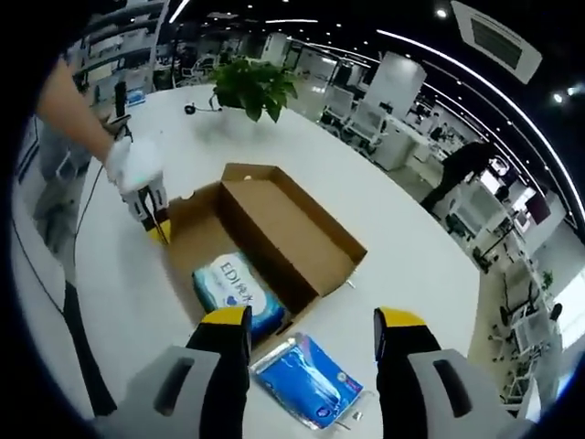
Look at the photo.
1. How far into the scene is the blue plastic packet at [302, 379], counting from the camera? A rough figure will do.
The blue plastic packet at [302, 379] sits about 20 centimeters away.
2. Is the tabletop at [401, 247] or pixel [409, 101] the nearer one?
The tabletop at [401, 247] is closest.
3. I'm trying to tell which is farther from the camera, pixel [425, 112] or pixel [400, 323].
Farther: pixel [425, 112]
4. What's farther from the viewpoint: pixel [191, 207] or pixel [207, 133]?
Pixel [207, 133] is deeper.
